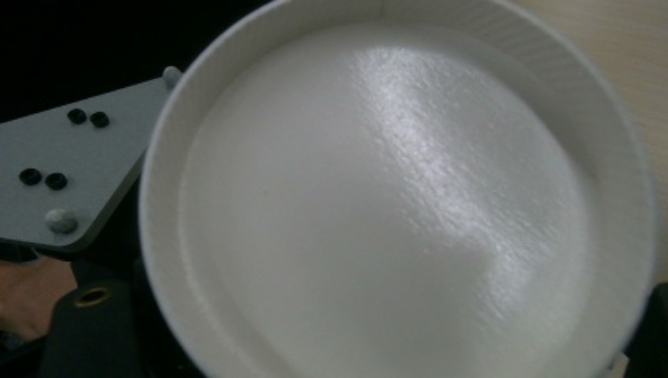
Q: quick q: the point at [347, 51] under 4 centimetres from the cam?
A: No.
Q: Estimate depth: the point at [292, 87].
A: 8.8 centimetres.
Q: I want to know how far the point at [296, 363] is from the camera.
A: 7.0 centimetres.
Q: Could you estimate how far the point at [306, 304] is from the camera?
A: 7.4 centimetres.
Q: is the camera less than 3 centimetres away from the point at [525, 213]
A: No.
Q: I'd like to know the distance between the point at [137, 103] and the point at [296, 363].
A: 7.6 centimetres.
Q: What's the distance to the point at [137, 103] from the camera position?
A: 9.0 centimetres.
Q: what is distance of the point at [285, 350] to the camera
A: 7.1 centimetres.
